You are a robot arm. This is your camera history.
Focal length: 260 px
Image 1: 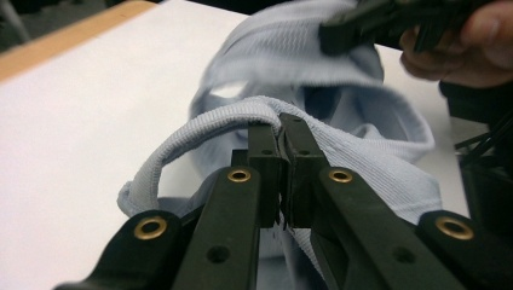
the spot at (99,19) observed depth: 19in
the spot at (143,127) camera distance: 11in
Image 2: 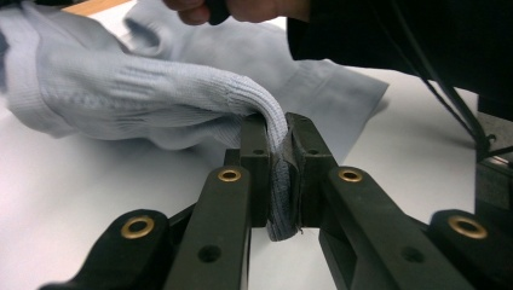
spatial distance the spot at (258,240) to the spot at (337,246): 4in
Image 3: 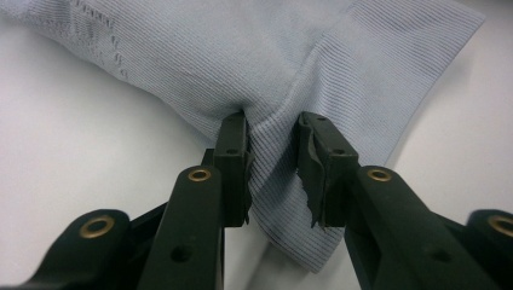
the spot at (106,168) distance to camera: 5in
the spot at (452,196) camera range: 5in
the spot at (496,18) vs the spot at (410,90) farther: the spot at (496,18)
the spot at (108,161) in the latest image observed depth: 5in
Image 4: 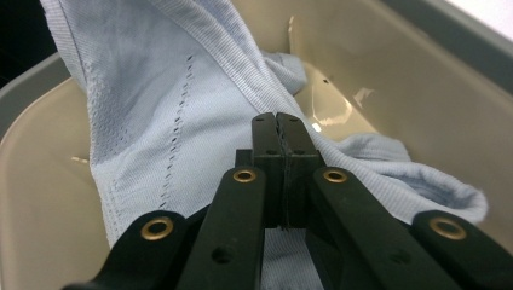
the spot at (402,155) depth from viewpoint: 5in
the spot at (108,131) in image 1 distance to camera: 10in
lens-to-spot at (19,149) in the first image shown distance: 9in
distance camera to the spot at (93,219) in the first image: 8in
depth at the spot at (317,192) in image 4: 3in
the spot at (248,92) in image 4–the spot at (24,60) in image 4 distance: 51in
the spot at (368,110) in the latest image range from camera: 6in
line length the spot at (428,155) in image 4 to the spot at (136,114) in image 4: 6in
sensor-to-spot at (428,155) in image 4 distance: 5in
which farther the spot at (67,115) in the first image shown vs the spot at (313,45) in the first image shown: the spot at (67,115) in the first image shown
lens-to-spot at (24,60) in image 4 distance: 40in
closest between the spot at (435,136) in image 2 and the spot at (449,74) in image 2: the spot at (449,74) in image 2
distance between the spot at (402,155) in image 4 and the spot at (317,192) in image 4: 4in
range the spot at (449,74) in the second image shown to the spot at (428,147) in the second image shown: 3in
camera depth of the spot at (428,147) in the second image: 9in
